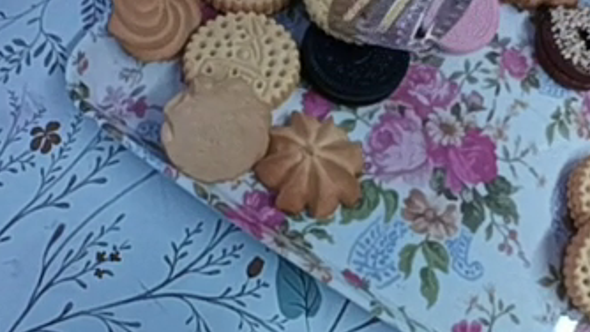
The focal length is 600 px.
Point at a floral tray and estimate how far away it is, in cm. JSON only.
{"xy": [451, 246], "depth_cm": 24.5}
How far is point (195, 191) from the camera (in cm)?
21.5
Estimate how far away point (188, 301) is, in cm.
21.9
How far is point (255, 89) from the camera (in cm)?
23.4
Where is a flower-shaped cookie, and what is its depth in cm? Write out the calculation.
Position in the image: (313, 166)
Endpoints: (261, 159), (359, 173)
Size in pixels = √((359 - 261)² + (173 - 159)²) = 99 px
True size ≈ 3.9 cm
Distance from the camera = focal length · true size / size in pixels = 600 · 3.9 / 99 = 23.6 cm
